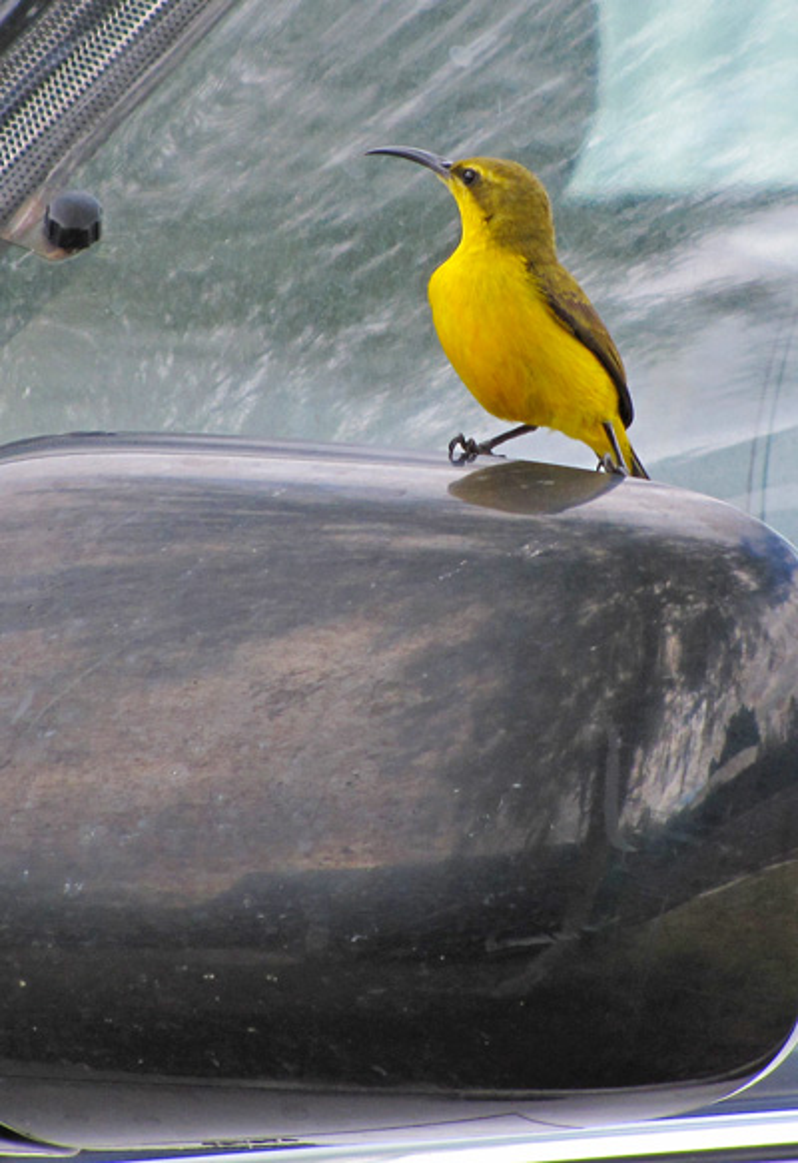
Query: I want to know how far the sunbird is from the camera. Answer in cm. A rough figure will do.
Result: 52
